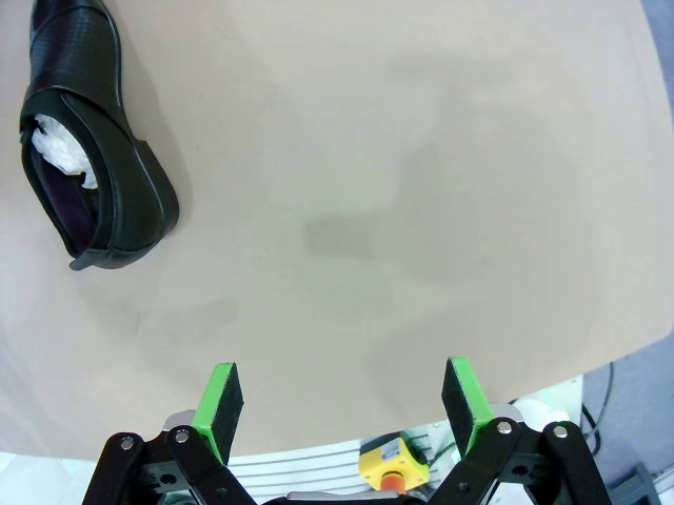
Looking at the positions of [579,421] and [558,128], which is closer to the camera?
[558,128]

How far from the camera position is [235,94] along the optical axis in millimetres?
252

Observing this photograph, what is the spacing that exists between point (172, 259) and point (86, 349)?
0.17 metres

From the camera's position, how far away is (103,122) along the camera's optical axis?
0.20m

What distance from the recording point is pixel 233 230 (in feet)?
0.94

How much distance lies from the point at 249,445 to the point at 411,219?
0.939 feet

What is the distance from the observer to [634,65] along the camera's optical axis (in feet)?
0.70

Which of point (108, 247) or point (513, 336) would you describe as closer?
point (108, 247)

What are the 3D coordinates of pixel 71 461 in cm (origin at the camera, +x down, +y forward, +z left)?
(46.3, 63.9, 61.4)

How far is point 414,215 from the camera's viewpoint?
274 millimetres

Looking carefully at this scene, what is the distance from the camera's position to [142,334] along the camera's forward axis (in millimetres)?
329

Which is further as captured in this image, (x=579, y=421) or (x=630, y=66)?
(x=579, y=421)

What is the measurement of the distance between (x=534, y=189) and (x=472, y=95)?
0.09 meters

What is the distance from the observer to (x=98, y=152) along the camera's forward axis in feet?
0.63

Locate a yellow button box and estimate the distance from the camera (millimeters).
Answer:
(392, 463), 467 millimeters

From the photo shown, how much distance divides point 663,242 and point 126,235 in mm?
435

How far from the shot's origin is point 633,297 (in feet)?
0.92

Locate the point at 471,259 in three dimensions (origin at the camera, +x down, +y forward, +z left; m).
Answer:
(-0.001, 0.282, -0.103)
